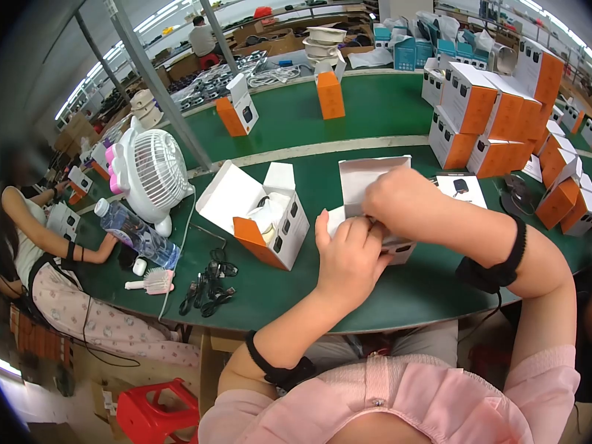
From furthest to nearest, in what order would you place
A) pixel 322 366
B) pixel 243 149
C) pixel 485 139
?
pixel 243 149, pixel 322 366, pixel 485 139

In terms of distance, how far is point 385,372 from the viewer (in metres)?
0.220

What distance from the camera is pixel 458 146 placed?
0.358 metres

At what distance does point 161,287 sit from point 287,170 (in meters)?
0.382

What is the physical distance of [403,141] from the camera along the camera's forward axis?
489 millimetres

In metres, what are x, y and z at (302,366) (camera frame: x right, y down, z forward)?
(0.007, 0.228, 0.308)

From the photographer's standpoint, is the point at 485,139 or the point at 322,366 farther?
the point at 322,366

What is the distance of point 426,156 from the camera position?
61.7 centimetres

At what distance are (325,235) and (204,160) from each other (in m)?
0.427

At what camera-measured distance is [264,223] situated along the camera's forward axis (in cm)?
32.8

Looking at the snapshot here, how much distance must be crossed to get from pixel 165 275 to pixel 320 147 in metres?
0.478

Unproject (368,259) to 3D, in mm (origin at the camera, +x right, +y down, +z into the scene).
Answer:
(82, 43, 245)

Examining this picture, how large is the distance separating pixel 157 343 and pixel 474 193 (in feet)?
3.559

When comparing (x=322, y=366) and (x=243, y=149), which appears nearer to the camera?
(x=322, y=366)

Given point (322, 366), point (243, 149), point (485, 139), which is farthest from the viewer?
point (243, 149)

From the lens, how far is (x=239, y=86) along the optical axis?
539 millimetres

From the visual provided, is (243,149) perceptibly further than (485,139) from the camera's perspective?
Yes

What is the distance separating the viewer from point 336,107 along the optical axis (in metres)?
0.560

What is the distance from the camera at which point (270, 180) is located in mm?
359

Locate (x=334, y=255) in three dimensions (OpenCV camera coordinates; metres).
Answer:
(0.044, 0.039, 0.257)

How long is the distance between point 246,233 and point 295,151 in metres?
0.309

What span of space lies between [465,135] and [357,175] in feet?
0.917

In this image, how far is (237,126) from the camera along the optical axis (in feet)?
2.055
